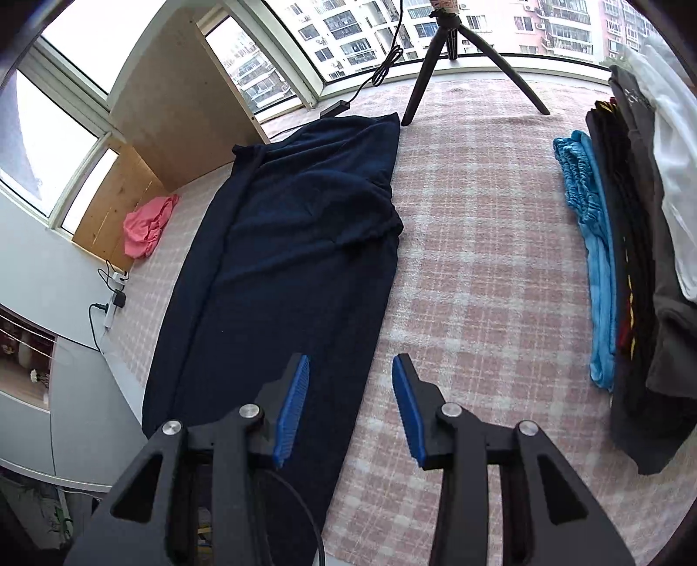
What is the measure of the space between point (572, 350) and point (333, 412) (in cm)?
21.2

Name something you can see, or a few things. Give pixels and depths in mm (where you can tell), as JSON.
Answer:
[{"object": "checked table cover", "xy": [479, 261], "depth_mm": 215}, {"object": "light blue garment", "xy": [596, 261]}, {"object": "cable adapter", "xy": [335, 106]}, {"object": "tripod", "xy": [452, 56]}, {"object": "navy shirt", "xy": [296, 243], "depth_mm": 321}, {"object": "pink cloth", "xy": [148, 226], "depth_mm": 614}]

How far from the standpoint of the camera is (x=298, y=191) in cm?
36.1

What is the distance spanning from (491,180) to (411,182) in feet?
0.300

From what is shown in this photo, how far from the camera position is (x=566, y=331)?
0.520 ft

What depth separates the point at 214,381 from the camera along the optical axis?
11.67 inches

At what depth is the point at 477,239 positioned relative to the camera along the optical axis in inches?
8.77

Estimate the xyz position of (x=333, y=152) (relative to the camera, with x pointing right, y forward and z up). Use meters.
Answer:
(-0.022, 0.356, 0.201)

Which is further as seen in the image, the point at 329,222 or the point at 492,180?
the point at 329,222

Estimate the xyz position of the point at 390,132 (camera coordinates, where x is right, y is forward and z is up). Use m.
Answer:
(0.059, 0.317, 0.214)

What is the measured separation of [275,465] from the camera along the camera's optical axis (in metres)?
0.062

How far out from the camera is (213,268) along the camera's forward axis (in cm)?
37.0

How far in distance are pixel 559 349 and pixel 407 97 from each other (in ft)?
1.398

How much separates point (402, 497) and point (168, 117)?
837mm

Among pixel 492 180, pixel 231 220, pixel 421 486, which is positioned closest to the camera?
pixel 421 486

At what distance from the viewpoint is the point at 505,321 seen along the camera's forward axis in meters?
0.188

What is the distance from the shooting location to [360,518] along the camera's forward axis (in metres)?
0.172

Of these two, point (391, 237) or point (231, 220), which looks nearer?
point (391, 237)
